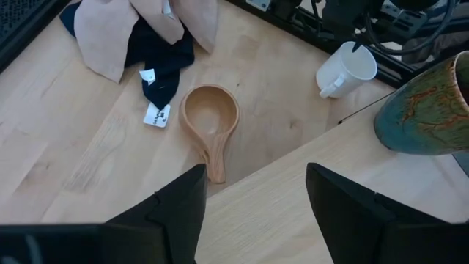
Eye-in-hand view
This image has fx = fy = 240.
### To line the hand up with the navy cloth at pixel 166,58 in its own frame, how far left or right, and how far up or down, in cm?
The gripper should go 13.3 centimetres to the left and 3.9 centimetres up.

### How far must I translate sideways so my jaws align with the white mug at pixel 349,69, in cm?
Close to 20.2 centimetres to the right.

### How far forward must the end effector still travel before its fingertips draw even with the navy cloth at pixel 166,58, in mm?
Roughly 335 millimetres ahead of the tips.

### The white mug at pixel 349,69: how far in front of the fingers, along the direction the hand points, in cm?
The white mug at pixel 349,69 is 36.7 centimetres ahead.

